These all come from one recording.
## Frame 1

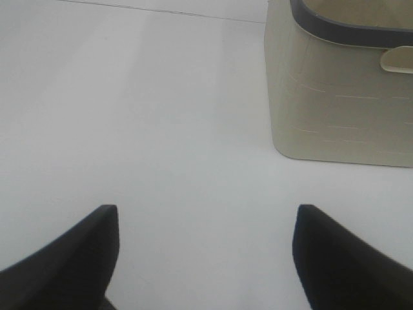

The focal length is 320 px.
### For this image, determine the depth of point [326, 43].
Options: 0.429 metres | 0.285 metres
0.285 metres

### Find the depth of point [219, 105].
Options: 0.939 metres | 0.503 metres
0.503 metres

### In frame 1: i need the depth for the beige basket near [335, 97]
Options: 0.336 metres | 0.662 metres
0.336 metres

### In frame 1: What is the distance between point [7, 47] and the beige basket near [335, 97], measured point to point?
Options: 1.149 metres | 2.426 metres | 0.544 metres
0.544 metres

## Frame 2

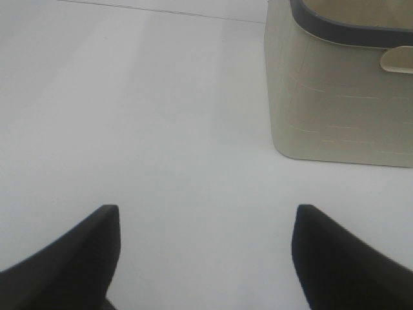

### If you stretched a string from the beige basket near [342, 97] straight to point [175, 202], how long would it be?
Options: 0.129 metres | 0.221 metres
0.221 metres

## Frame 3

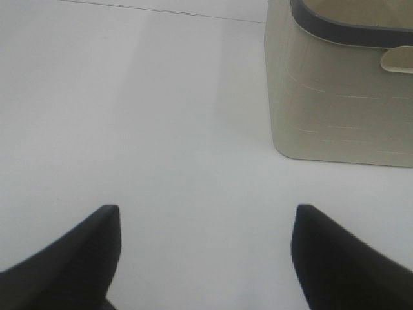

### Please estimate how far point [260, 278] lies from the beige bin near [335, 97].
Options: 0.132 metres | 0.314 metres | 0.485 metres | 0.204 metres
0.204 metres

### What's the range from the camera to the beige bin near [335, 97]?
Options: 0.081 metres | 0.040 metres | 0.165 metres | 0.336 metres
0.336 metres

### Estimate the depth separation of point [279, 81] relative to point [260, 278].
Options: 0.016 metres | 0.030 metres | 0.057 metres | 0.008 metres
0.057 metres

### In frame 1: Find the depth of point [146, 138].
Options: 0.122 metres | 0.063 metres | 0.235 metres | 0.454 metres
0.454 metres

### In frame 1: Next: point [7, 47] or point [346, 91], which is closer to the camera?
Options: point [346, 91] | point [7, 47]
point [346, 91]

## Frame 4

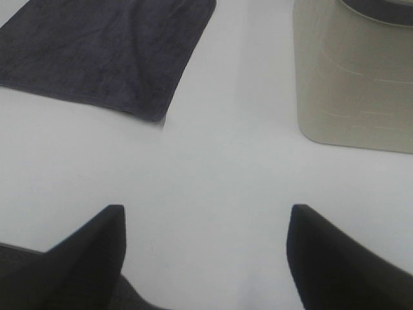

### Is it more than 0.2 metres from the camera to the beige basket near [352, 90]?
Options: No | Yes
Yes

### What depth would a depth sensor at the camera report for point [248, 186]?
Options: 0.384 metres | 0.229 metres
0.384 metres

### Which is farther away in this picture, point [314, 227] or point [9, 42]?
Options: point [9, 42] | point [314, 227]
point [9, 42]

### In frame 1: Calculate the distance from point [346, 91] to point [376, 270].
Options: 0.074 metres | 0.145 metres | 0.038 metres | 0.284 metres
0.284 metres

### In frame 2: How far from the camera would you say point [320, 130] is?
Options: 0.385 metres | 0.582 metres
0.385 metres

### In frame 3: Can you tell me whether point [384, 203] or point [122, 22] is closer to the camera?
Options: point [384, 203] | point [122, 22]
point [384, 203]

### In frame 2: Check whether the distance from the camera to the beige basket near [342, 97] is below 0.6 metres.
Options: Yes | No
Yes

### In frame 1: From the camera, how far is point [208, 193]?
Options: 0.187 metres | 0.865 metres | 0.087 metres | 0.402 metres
0.402 metres

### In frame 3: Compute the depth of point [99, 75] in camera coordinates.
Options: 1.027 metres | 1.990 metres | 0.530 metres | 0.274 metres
0.530 metres

